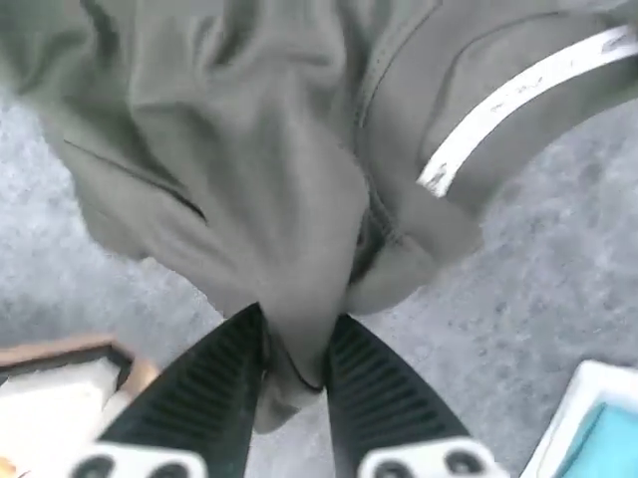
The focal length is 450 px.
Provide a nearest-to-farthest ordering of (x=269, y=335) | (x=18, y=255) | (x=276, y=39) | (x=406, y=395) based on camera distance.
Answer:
1. (x=406, y=395)
2. (x=269, y=335)
3. (x=276, y=39)
4. (x=18, y=255)

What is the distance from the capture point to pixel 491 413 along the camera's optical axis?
0.227 m

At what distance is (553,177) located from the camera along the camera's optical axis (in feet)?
0.595

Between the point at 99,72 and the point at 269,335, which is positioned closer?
the point at 269,335

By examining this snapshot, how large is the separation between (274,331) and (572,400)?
163 millimetres

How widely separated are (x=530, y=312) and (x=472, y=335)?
2.8cm

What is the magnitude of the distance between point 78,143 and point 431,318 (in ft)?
0.522

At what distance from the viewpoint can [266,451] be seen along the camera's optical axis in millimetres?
232

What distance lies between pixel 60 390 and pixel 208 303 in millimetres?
74

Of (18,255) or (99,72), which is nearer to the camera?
(99,72)

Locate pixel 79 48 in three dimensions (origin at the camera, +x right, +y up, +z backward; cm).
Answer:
(-7.9, 6.3, -15.3)

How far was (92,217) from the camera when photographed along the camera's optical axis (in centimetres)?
18.1

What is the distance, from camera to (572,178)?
0.596 ft

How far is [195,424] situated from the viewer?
84mm

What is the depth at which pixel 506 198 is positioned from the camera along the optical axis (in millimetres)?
184

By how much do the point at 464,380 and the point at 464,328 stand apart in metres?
0.030

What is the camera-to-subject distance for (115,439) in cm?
7.7

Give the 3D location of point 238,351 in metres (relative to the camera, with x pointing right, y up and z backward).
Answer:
(-0.018, -0.027, -0.107)

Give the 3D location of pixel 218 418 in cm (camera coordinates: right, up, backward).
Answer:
(-1.8, -3.5, -8.8)

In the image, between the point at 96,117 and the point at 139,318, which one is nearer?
the point at 96,117

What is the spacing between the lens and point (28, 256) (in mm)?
189

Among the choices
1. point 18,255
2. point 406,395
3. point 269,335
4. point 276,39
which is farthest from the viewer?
point 18,255

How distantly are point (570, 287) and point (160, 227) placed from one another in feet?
0.573
